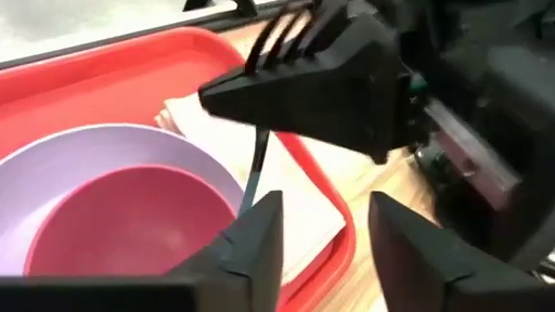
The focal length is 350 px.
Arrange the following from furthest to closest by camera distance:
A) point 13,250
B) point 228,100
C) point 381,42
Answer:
1. point 13,250
2. point 228,100
3. point 381,42

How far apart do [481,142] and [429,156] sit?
1.555 feet

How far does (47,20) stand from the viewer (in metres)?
1.262

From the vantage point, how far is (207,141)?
1.326 ft

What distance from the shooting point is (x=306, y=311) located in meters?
0.367

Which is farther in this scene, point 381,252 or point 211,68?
point 211,68

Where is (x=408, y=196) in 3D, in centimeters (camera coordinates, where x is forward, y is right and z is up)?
(53.2, 20.2, -6.3)

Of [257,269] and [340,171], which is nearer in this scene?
[257,269]

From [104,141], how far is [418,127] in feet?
0.950

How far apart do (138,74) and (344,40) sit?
1.065ft

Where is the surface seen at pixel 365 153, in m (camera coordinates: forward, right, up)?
(0.157, 0.040, 0.001)

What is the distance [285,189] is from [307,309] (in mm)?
135

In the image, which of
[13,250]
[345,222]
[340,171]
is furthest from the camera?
[340,171]

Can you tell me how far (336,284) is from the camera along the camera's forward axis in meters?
0.420

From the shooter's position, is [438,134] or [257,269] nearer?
[257,269]

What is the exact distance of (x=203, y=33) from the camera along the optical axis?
17.37 inches

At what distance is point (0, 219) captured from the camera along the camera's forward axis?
291 mm

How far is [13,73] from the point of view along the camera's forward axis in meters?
0.328

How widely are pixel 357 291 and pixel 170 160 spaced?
0.270 meters

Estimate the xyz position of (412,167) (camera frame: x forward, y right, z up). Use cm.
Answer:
(56.1, 22.0, -1.8)

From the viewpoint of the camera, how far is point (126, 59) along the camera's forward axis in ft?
1.298

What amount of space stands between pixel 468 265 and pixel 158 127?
14.81 inches

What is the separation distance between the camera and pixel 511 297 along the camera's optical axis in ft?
0.146
